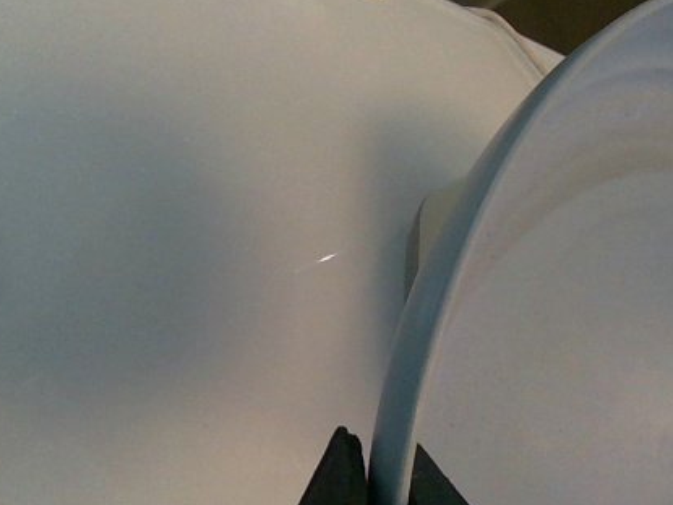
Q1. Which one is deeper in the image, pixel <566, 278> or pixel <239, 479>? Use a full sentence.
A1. Between pixel <239, 479> and pixel <566, 278>, the object deeper in the scene is pixel <239, 479>.

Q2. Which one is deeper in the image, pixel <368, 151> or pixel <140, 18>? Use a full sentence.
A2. Between pixel <140, 18> and pixel <368, 151>, the object deeper in the scene is pixel <368, 151>.

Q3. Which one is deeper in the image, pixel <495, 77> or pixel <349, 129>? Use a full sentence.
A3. Between pixel <349, 129> and pixel <495, 77>, the object deeper in the scene is pixel <495, 77>.

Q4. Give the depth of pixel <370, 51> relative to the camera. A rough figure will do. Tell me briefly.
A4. The camera depth at pixel <370, 51> is 586 mm.

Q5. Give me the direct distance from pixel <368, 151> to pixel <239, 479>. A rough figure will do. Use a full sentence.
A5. The segment joining pixel <368, 151> and pixel <239, 479> has a length of 285 mm.

